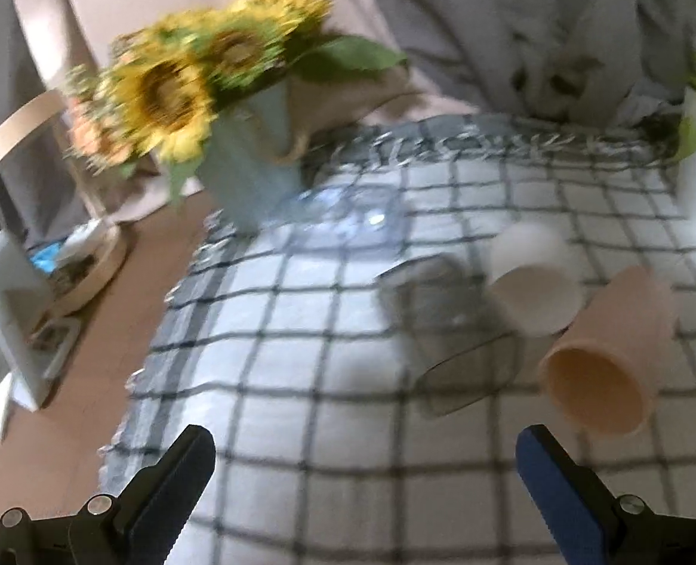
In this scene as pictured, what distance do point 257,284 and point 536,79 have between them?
421 mm

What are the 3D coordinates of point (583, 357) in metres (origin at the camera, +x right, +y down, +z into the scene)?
(0.147, 0.044, 0.192)

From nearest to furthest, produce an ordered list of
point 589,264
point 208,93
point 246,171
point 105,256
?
point 208,93 → point 589,264 → point 246,171 → point 105,256

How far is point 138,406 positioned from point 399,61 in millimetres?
433

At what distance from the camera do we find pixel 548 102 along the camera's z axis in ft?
1.304

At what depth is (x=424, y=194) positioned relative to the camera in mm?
399

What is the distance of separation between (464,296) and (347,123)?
361 mm

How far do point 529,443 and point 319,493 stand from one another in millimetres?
155

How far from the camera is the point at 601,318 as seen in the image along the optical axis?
0.544 feet

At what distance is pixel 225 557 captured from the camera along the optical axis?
176mm

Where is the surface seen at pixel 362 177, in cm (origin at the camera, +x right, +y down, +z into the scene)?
(1.7, -13.4, 45.6)

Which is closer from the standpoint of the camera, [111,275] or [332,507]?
[332,507]

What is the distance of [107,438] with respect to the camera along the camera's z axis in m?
0.268

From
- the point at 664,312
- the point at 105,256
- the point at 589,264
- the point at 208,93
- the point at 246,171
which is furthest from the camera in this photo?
the point at 105,256

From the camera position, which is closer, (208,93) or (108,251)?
(208,93)

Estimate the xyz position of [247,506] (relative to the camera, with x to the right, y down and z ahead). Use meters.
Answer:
(-0.068, 0.143, 0.200)

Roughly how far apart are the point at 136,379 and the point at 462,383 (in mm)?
295

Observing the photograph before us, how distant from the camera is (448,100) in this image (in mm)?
467

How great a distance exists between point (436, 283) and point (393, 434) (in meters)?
0.099

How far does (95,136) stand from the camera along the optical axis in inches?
9.11

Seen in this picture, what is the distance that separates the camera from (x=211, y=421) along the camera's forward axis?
0.829ft

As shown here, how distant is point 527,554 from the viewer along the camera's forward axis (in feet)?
0.464

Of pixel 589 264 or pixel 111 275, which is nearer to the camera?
pixel 589 264
